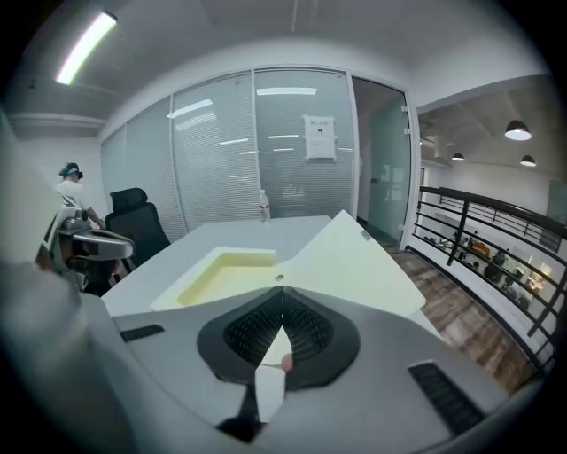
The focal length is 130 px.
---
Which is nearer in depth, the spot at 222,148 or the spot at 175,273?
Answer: The spot at 175,273.
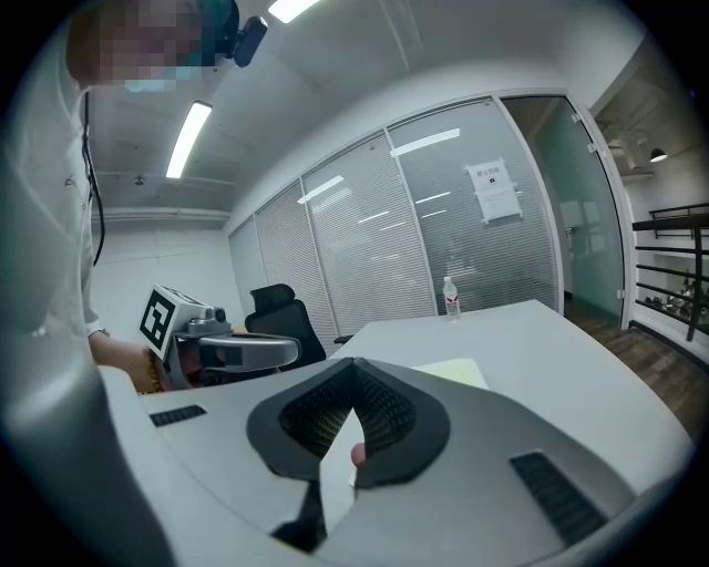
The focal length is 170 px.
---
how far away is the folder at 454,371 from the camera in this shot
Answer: 35.1 cm.
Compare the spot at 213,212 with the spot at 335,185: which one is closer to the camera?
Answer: The spot at 335,185.
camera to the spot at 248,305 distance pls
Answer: 268.6 cm.
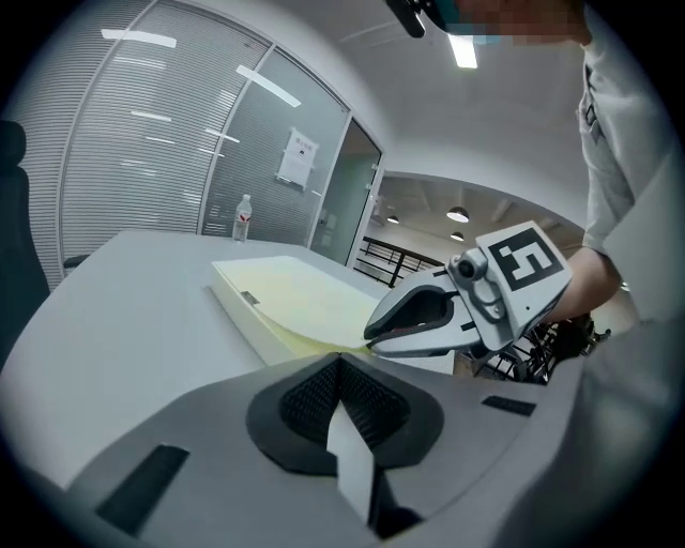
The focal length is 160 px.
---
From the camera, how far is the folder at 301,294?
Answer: 27.0 cm.
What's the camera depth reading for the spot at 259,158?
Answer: 105.6 cm.
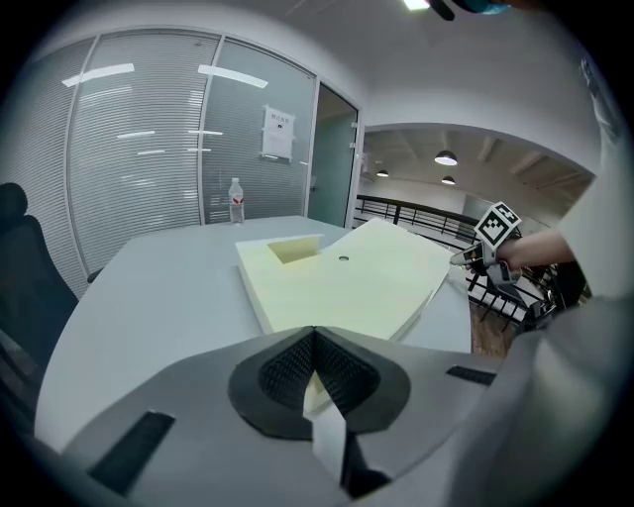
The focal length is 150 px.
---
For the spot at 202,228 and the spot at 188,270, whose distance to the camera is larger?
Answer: The spot at 202,228.
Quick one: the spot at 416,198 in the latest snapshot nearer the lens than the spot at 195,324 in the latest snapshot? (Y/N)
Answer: N.
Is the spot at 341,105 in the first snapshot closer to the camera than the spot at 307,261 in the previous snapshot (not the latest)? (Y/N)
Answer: N.
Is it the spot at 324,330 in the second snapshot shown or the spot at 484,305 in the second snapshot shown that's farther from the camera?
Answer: The spot at 324,330 in the second snapshot shown.
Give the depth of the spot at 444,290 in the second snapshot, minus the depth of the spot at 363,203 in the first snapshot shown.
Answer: -181.8 cm.
